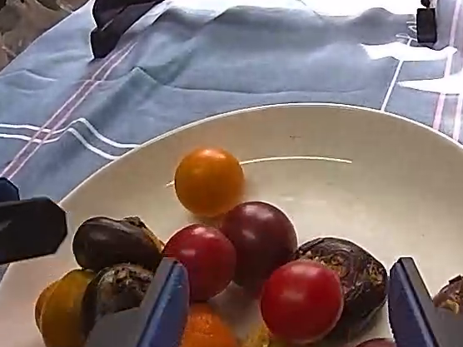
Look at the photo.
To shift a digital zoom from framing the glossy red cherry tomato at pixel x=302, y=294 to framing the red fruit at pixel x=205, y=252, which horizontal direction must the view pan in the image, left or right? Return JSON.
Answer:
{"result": "left"}
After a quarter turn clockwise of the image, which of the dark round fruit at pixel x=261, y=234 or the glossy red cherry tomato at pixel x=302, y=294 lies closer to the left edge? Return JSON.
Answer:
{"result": "the glossy red cherry tomato"}
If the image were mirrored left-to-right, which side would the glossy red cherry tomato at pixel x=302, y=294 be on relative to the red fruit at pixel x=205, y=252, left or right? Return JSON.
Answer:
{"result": "left"}
